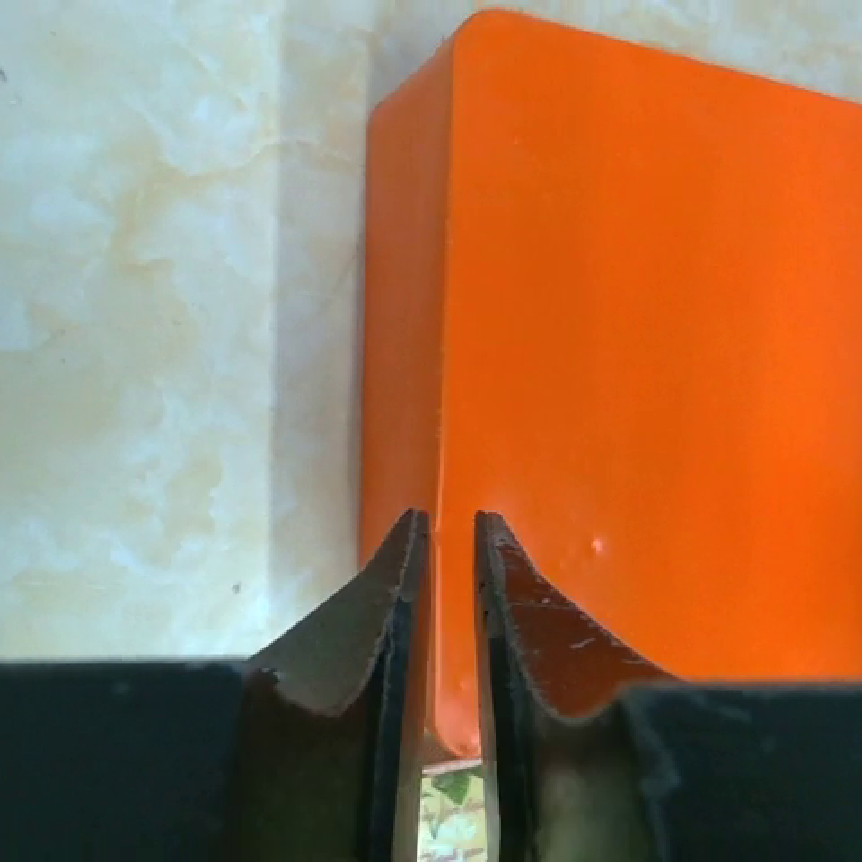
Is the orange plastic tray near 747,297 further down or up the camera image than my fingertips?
In the camera image, the orange plastic tray near 747,297 appears further up.
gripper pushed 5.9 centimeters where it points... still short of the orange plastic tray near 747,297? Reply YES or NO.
YES.
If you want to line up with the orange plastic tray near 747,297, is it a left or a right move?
For the orange plastic tray near 747,297, it's right.
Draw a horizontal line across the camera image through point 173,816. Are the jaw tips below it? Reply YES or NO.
NO.
